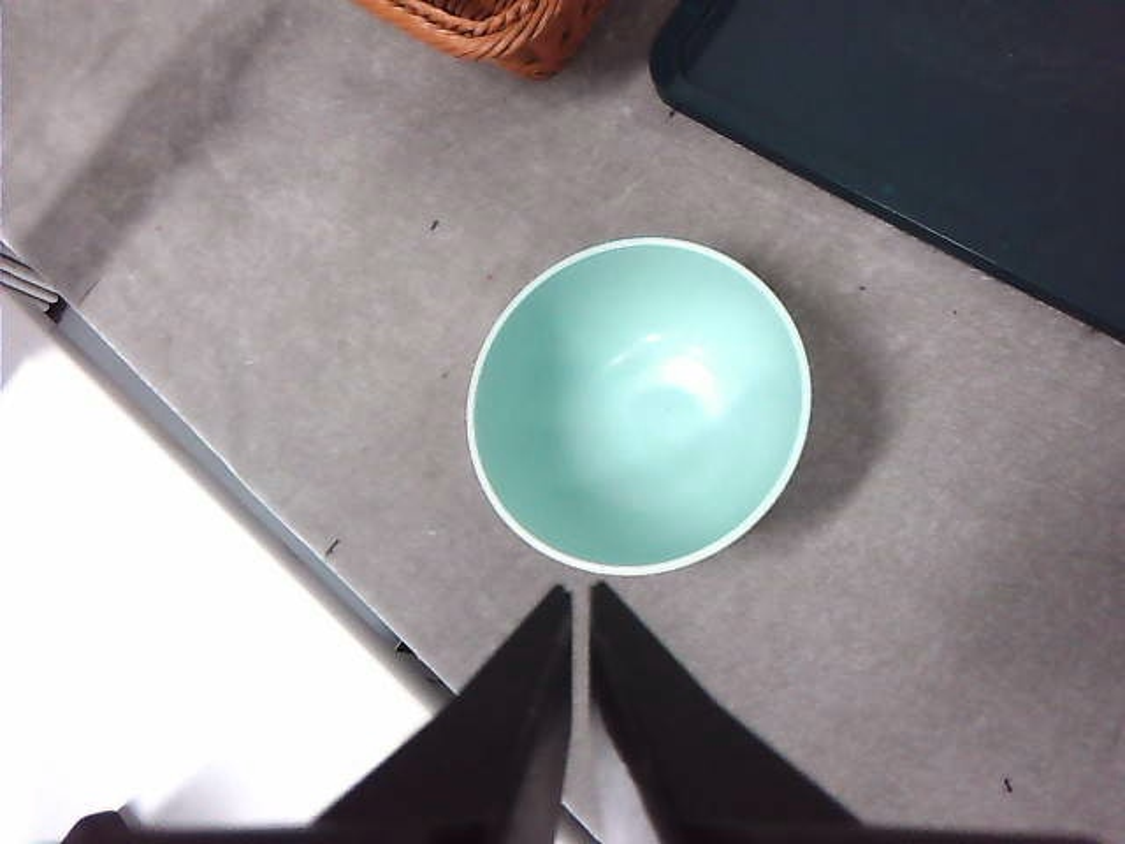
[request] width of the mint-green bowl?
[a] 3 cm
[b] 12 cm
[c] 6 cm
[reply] [b] 12 cm
